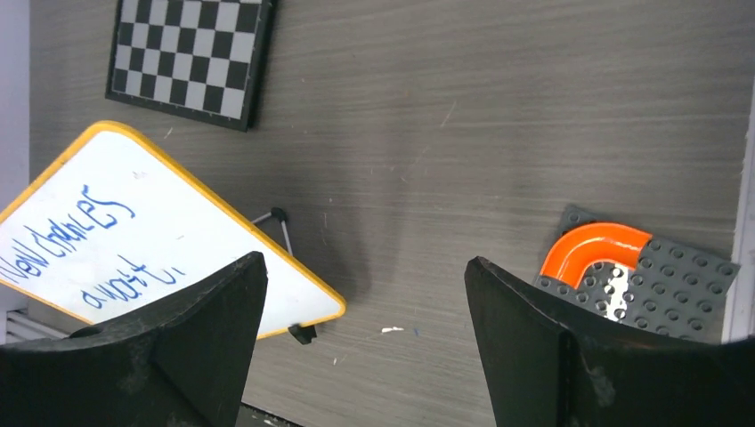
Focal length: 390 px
Q1. Is the board at (134,231) within a radius of 120 mm around the gripper fingertips? (yes/no)
A1. No

Q2. Robot self-check: advance 40 mm in gripper direction; still short of the grey studded plate at (677,285)? (yes/no)
A2. Yes

Q3. How far must I translate sideways so my jaws align with the grey studded plate at (677,285) (mm)?
A3. Right by 250 mm

